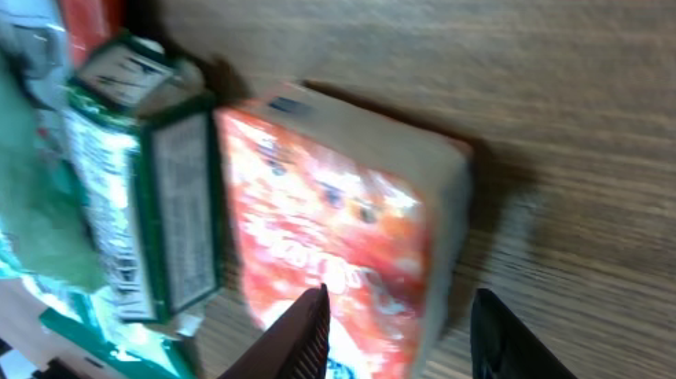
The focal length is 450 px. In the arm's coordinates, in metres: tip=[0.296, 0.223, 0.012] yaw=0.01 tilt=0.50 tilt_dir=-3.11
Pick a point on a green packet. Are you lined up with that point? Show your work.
Green packet: at (139, 121)
Where the gripper would land: (403, 302)
Offset right in the image: about -0.079 m
Offset up in the image: about 0.028 m
Image right, in the arm's axes = (cos(yaw), sin(yaw)) = (cos(0.01), sin(0.01)) = (1.000, 0.010)
Image up, in the arm's axes = (-sin(yaw), cos(yaw)) = (-0.010, 1.000)
Move = offset right * image right + offset up * image up = -0.079 * (1.000, 0.010) + 0.028 * (-0.010, 1.000) = (-0.079, 0.027) m
Target = tip + move = (0.296, 0.223) + (-0.079, 0.027) = (0.217, 0.250) m
Distance to move = sqrt((-0.079)^2 + 0.027^2) = 0.083 m
Lined up (within 0.02 m)? 0.083 >= 0.02, so no
